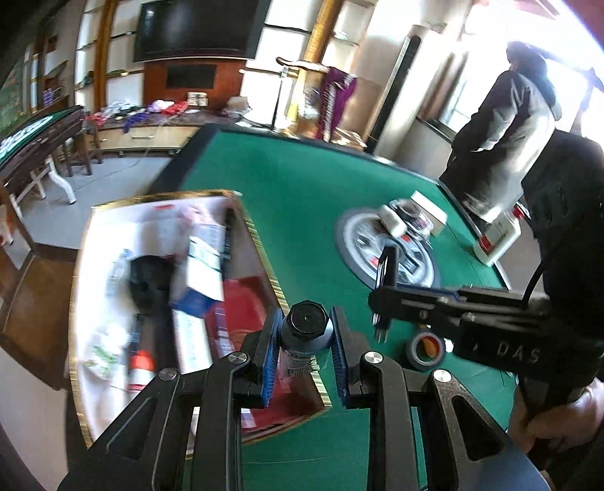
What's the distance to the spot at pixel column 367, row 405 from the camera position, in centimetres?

roughly 7.6 cm

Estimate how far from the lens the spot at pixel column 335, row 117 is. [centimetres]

roughly 113.8 cm

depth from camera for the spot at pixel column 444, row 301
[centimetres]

roughly 11.3 cm

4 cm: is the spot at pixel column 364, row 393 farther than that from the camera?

yes

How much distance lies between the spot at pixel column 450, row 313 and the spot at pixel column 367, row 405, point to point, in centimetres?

roughly 6.7 cm

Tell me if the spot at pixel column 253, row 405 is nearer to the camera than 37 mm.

no

